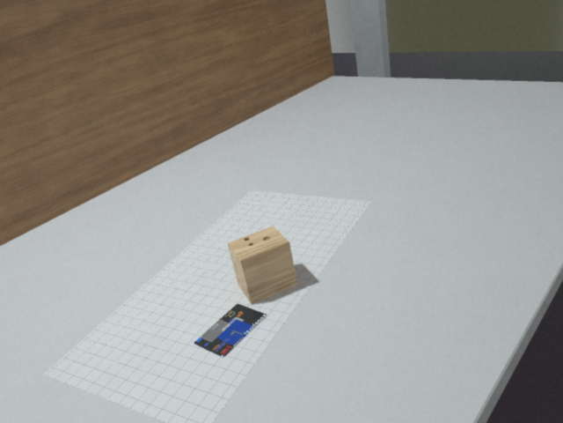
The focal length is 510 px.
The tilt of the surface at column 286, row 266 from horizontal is 90 deg.
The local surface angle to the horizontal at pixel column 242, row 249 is 0 deg.
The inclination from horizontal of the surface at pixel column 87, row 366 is 0 deg.
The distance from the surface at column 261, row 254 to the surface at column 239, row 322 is 9.3 centimetres.
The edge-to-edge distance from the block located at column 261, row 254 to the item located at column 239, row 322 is 0.7 centimetres.
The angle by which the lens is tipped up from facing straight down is 62 deg.
